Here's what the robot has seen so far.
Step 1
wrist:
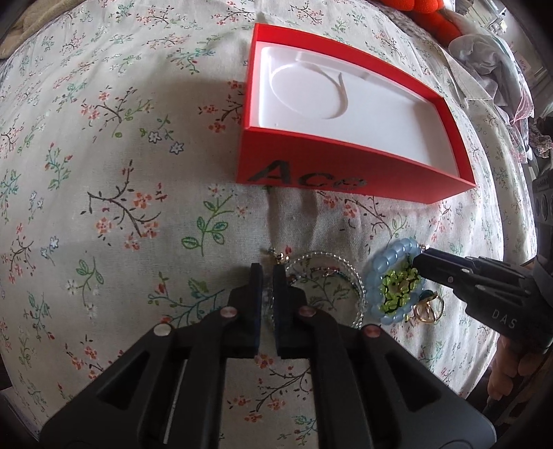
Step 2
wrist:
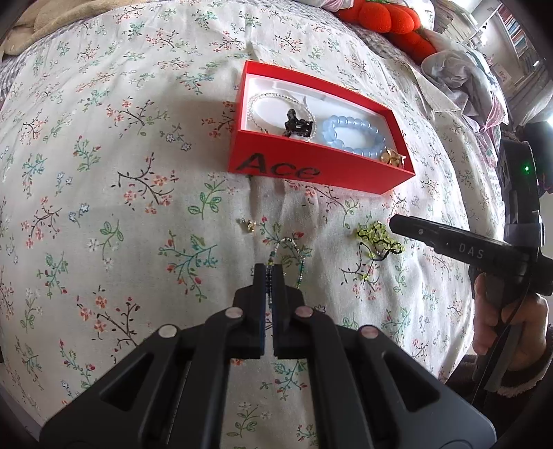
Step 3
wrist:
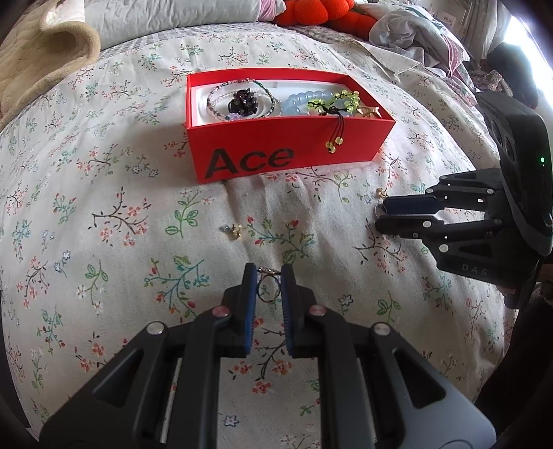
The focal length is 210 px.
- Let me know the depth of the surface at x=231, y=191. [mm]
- 167 millimeters
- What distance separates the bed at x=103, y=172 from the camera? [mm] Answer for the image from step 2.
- 141 millimeters
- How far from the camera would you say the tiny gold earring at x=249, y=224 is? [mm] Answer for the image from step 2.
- 174 millimeters
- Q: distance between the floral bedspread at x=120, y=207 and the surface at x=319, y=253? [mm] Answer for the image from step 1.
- 125 millimeters
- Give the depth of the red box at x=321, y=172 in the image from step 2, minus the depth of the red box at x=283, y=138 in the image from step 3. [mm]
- 34 millimeters
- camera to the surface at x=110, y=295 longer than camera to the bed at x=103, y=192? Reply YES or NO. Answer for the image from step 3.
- NO
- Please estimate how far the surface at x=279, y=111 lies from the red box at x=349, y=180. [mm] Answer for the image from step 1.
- 55 millimeters
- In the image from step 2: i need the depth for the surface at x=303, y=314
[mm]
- 75 millimeters
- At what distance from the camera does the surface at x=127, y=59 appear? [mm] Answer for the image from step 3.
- 246 millimeters
